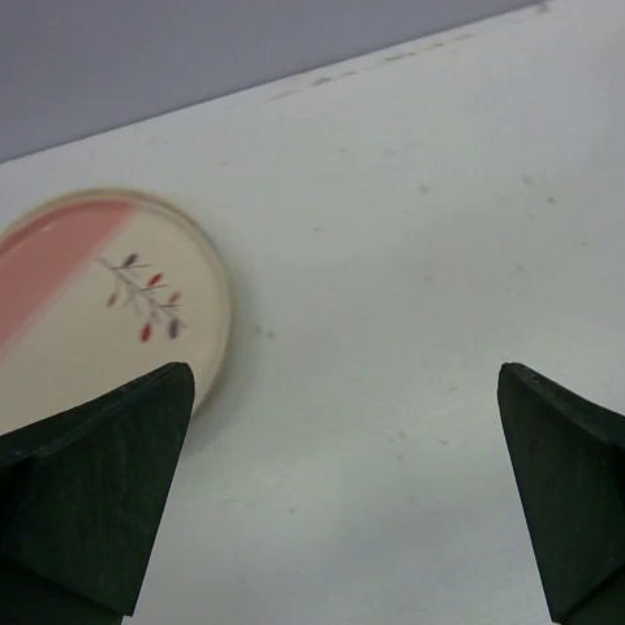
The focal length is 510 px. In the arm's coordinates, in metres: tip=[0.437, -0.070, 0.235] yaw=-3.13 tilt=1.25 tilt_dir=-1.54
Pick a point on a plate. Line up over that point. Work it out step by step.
Plate: at (103, 287)
Going straight down, the gripper lands at: (369, 457)
Offset right in the image ~ -0.196 m
Offset up in the image ~ 0.118 m
Image right, in the arm's axes = (cos(yaw), sin(yaw)) = (cos(-3.13), sin(-3.13)) = (-1.000, -0.012)
Image up, in the arm's axes = (-sin(yaw), cos(yaw)) = (0.012, -1.000)
Move = offset right * image right + offset up * image up = -0.196 * (-1.000, -0.012) + 0.118 * (0.012, -1.000) = (0.197, -0.116) m
Target = tip + move = (0.437, -0.070) + (0.197, -0.116) = (0.634, -0.186) m
Distance to move = sqrt(0.197**2 + (-0.116)**2) = 0.229 m
Lined up before the move (within 0.02 m)? 0.229 >= 0.02, so no
